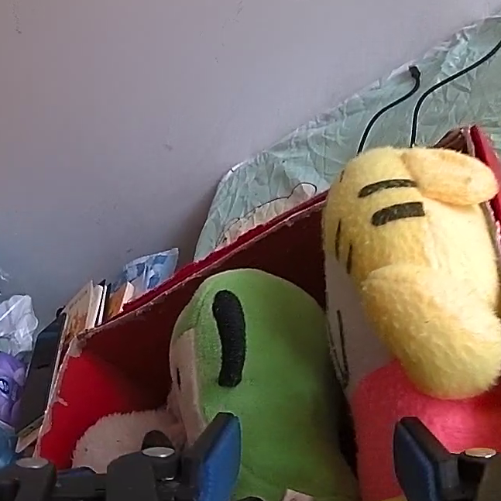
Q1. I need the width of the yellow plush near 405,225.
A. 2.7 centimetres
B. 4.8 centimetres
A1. B

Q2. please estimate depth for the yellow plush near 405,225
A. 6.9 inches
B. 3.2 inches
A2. A

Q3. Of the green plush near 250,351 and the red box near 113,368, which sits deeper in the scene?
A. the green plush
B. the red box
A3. B

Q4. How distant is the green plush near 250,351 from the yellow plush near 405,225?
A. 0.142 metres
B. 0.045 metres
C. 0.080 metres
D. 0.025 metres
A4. C

